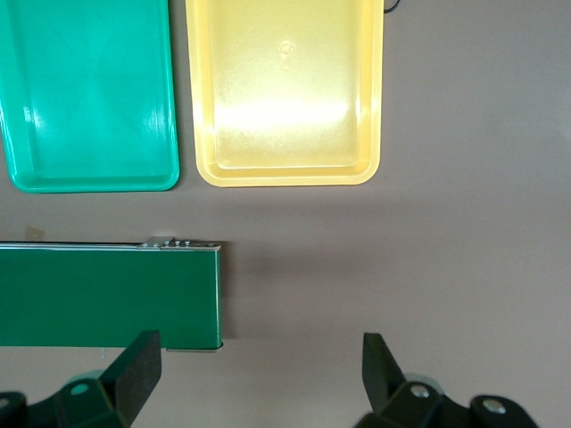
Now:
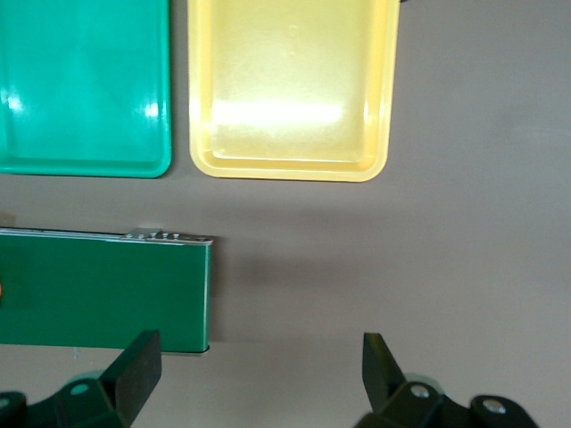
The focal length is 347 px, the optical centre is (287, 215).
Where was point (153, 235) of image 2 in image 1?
[166, 243]
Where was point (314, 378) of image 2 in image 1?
[323, 370]
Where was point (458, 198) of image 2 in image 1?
[452, 194]
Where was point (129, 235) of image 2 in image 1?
[145, 244]
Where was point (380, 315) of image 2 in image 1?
[383, 309]
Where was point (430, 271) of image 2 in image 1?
[429, 265]
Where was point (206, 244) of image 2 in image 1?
[215, 250]
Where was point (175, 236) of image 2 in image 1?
[186, 243]
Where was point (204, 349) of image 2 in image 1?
[218, 345]
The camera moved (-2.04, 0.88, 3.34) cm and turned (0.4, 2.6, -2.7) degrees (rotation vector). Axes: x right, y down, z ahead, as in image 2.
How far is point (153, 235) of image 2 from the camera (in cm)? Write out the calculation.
Same point in image 1: (166, 243)
Lens distortion: small
Corrected for the turn = (166, 243) rotated by (-0.4, -2.6, 2.7) degrees = (147, 240)
Disparity in x = 147 - 153 = -6 px, too small to triangulate
Depth by eye ≈ 44.8 cm
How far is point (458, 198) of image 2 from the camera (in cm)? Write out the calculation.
Same point in image 1: (452, 194)
Lens distortion: small
Corrected for the turn = (452, 194) rotated by (-0.4, -2.6, 2.7) degrees = (434, 204)
Disparity in x = 434 - 458 = -24 px
Pixels from centre = 434 - 287 = 147 px
Depth = (focal length × move right - pixels from centre × move ahead) / disparity = (347 × (-2.04) - 147 × 3.34) / (-24) = (-707.88 - 490.98) / (-24) = -1198.86 / (-24) = 50.0 cm
